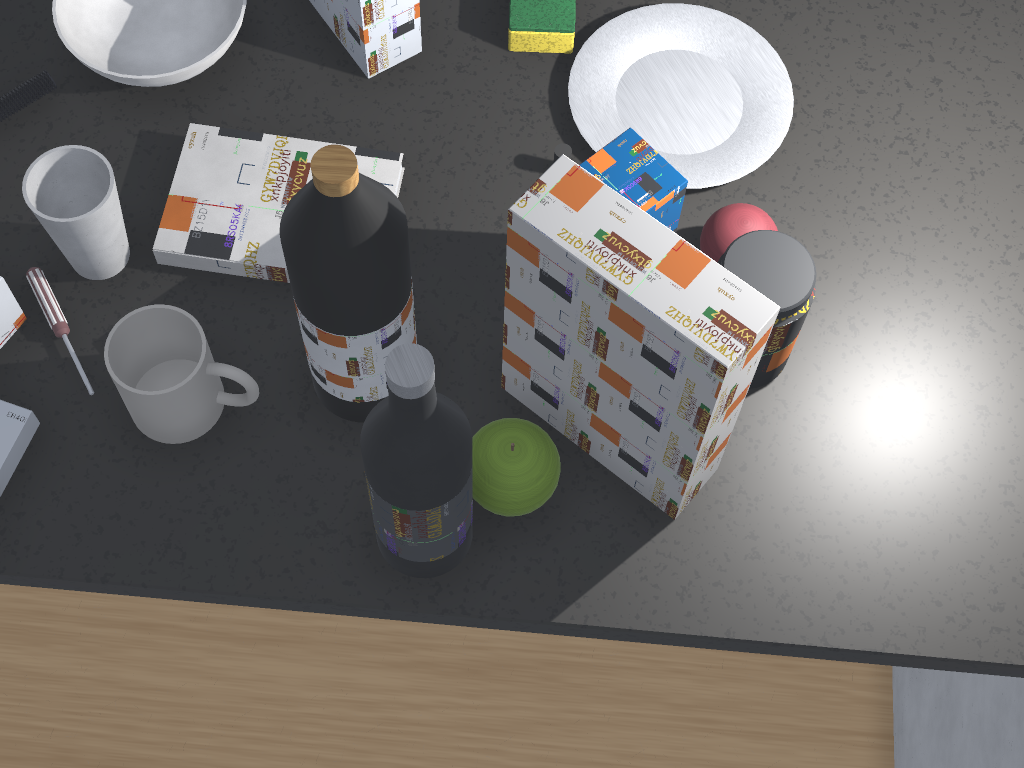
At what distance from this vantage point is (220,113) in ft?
4.425

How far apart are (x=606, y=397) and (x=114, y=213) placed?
0.428 meters

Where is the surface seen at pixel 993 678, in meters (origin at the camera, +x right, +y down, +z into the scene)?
(0.489, 0.299, 1.521)

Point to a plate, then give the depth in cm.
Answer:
[684,90], 136.6 cm

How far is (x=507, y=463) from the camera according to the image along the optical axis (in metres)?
1.135

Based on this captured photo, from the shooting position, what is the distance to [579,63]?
4.469 feet

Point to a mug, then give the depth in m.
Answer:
(163, 363), 1.237 m

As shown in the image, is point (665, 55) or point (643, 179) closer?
point (643, 179)

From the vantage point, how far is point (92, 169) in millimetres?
1217

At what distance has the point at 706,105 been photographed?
1.360m

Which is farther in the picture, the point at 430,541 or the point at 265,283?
the point at 265,283

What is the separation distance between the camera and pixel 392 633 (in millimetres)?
1934

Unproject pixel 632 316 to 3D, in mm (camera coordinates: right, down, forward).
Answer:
(79, -44, 979)

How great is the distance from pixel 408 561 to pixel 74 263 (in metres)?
0.387

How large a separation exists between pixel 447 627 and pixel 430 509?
0.936m

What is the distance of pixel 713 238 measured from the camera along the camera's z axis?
4.076 ft

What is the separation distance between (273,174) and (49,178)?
188 millimetres

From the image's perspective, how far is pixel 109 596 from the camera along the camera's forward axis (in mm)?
1947

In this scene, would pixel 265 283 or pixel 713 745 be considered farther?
pixel 713 745
